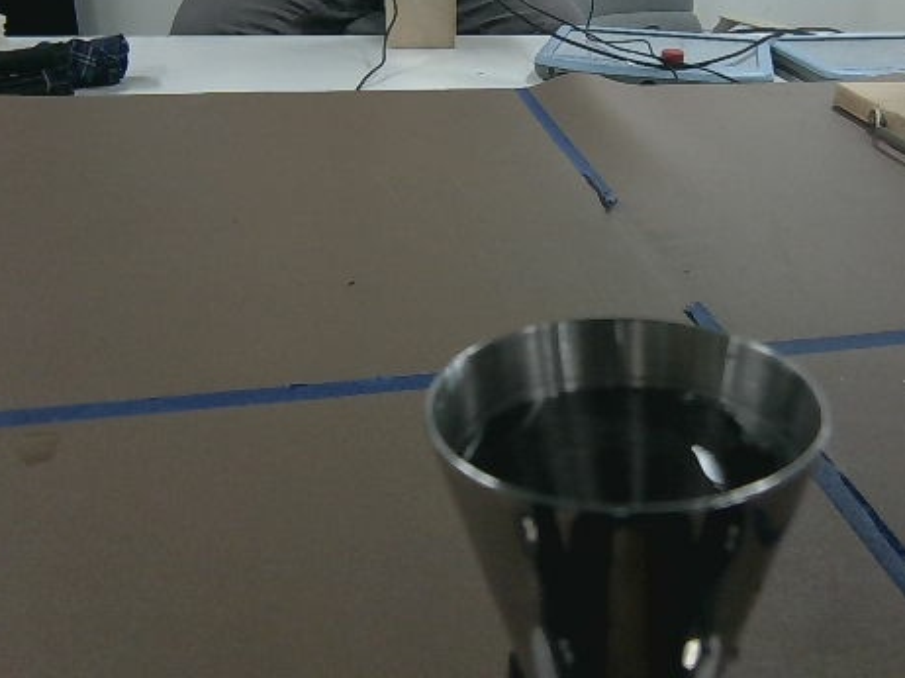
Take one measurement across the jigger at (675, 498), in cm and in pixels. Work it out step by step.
Physical size: about 3.7 cm
Opposite edges: (455, 498), (798, 498)
Size in the image = 798 - 455 = 343 px
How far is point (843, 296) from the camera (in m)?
0.41
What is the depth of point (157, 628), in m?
0.23
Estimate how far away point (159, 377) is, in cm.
33.0
